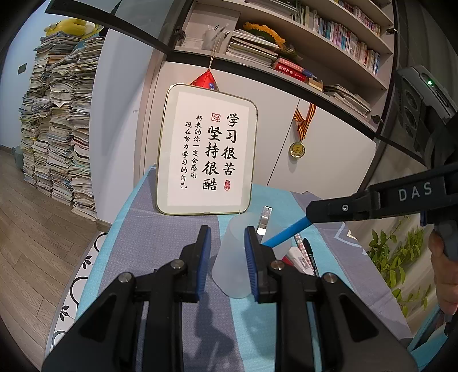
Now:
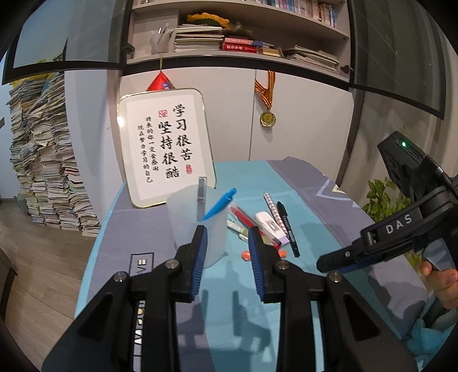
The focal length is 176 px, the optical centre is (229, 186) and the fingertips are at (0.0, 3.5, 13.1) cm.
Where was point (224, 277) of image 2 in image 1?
[246, 309]
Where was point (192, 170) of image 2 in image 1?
[230, 187]
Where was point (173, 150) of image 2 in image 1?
[217, 160]
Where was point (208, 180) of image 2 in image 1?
[242, 202]
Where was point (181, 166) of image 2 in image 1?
[220, 180]
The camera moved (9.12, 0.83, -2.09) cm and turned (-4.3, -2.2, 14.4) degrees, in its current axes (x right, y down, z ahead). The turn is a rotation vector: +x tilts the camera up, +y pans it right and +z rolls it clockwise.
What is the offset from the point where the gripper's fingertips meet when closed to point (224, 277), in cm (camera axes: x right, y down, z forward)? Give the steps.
In image 1: (246, 309)
Lens distortion: too large to triangulate
Depth ≈ 21.7 cm
Right of the camera ≈ -0.8 cm
Down from the camera ≈ 12.4 cm
Offset = (right, down, depth) − fingertips = (-0.8, 12.4, 21.7) − (0.0, 3.5, 13.1) = (-0.8, 8.9, 8.6) cm
Would closing now pinch that exact spot? no
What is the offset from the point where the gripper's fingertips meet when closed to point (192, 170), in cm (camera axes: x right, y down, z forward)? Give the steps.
In image 1: (230, 187)
Lens distortion: small
With the camera's turn undone = (230, 187) rotated by (4.3, 2.2, -14.4) degrees = (235, 173)
Shift in x = 235 − 192 = 43 px
Pixels from centre = 235 − 229 = 6 px
Depth = (focal length × move right − pixels from centre × move ahead) / shift = (176 × 9.12 − 6 × (-2.09)) / 43 = (1605.12 − (-12.54)) / 43 = 1617.66 / 43 = 37.6 cm
Right of the camera ≈ -8.1 cm
Down from the camera ≈ -3.6 cm
Offset = (right, down, depth) − fingertips = (-8.1, -3.6, 37.6) − (0.0, 3.5, 13.1) = (-8.1, -7.1, 24.5) cm
Would closing now pinch that exact spot? no
